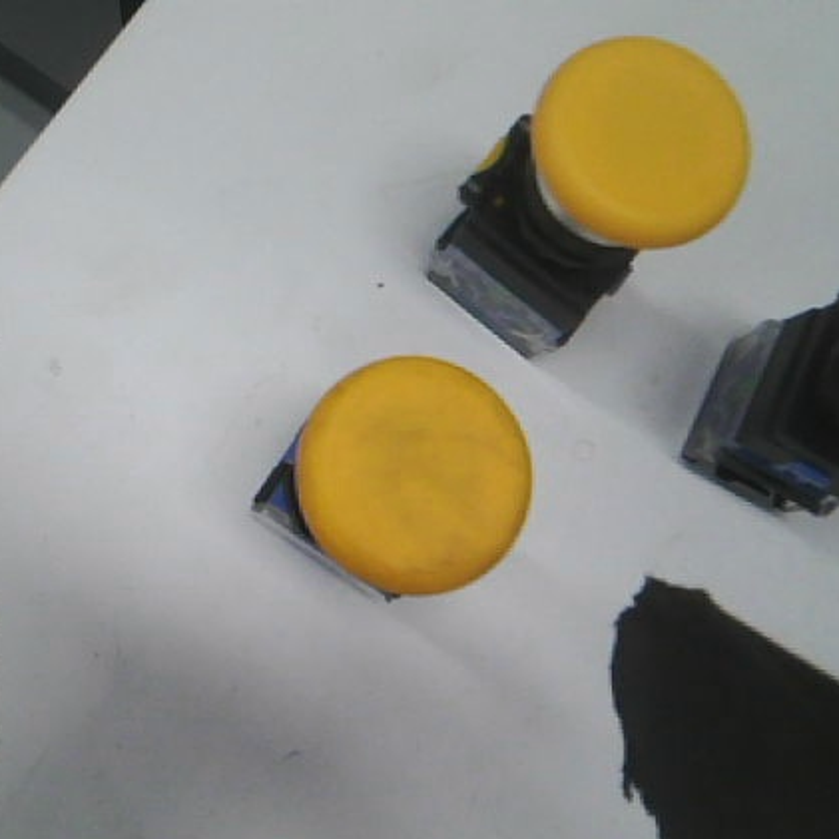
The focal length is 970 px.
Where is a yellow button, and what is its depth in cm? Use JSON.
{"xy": [413, 459], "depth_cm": 15.5}
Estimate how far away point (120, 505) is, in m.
0.223
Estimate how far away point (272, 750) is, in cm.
21.7
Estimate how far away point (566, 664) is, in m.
0.228
